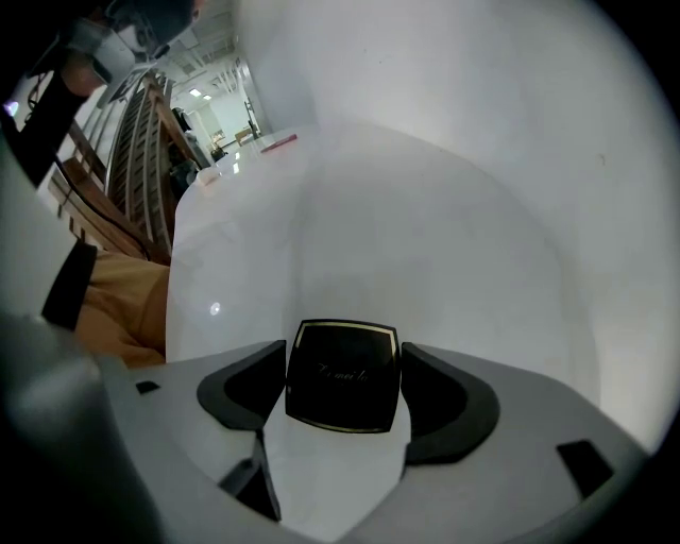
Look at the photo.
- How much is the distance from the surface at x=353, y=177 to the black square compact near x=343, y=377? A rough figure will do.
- approximately 27 centimetres
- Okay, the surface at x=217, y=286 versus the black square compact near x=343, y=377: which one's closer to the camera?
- the black square compact near x=343, y=377
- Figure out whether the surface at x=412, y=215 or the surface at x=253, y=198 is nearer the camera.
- the surface at x=412, y=215
